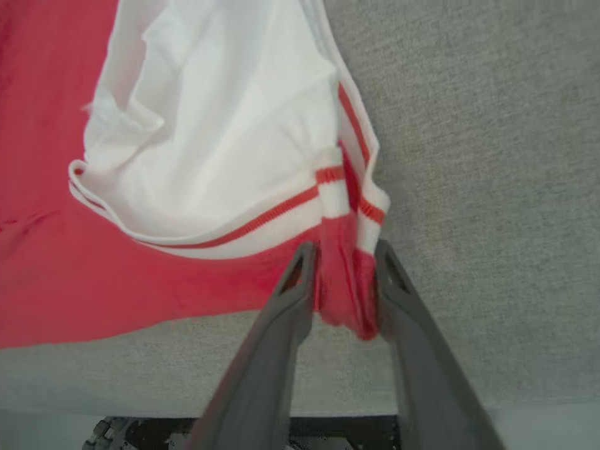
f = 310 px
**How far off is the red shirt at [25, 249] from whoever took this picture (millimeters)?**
Depth: 184 millimeters.

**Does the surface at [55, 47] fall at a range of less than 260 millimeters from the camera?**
yes

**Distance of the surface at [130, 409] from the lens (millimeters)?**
206 millimeters or so.

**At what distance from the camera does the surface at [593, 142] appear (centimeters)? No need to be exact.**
It's about 9 centimeters away.

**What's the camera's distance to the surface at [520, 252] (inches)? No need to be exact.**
The depth is 4 inches.

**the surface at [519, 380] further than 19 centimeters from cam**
no

